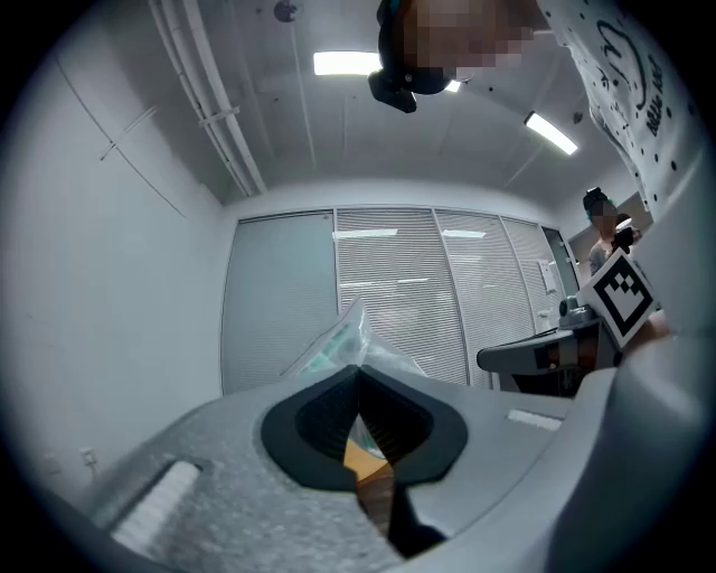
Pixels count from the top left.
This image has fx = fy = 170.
Based on this photo, what's the distance between pixel (490,181) and pixel (411,244) (m)? Answer in JSON.
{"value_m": 2.18}
Does pixel (474,302) sit beyond the 3 meters mark from the camera? Answer in JSON.
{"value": false}
How far into the scene is pixel (423,367), counting from the camera (m)? Answer in JSON.
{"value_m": 1.31}
What's the distance between pixel (260,147) and pixel (474,302) (m)? Answer in JSON.
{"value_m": 3.24}
Is pixel (490,181) at a shallower depth than pixel (271,157)? Answer in JSON.
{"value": false}
Is pixel (417,221) less than 4 meters away from where the picture was taken? Answer in JSON.
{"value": true}
